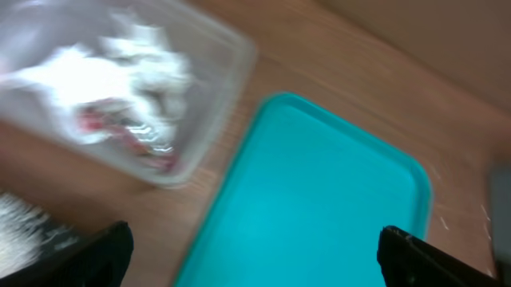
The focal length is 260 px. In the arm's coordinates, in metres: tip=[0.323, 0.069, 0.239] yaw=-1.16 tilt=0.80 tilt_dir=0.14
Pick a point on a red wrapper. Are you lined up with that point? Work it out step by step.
Red wrapper: pixel (120, 131)
Spot straight below the gripper: (201, 229)
Gap right in the picture ≈ -0.101 m
Gap up in the picture ≈ 0.105 m
Picture right, in the arm's axes = (cos(yaw), sin(yaw)) = (cos(-1.16), sin(-1.16)) = (0.399, -0.917)
Picture up, in the arm's axes = (-sin(yaw), cos(yaw)) = (0.917, 0.399)
Move = gap right · picture right + gap up · picture up = -0.101 · (0.399, -0.917) + 0.105 · (0.917, 0.399) = (0.056, 0.135) m
Target = tip + move = (0.323, 0.069) + (0.056, 0.135) = (0.379, 0.204) m
Distance to move = √(0.056² + 0.135²) = 0.146 m
Lined up (within 0.02 m)? 0.146 ≥ 0.02, so no
